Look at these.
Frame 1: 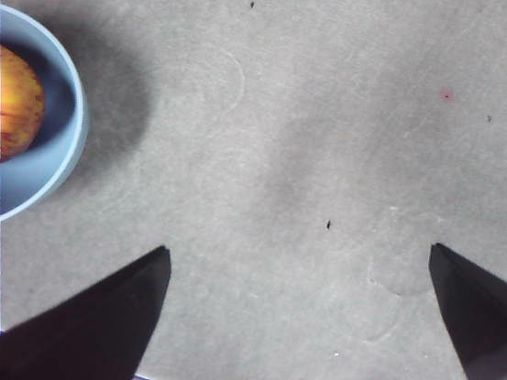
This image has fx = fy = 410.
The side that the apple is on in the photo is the left.
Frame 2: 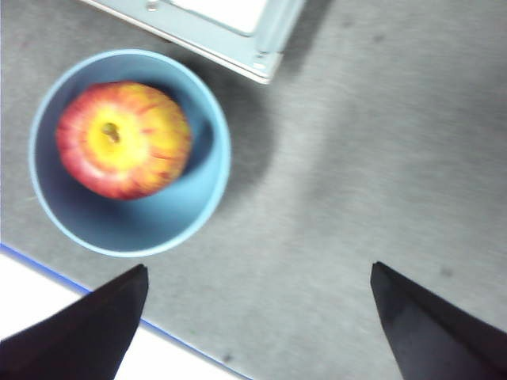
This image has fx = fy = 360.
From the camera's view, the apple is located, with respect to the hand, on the left.
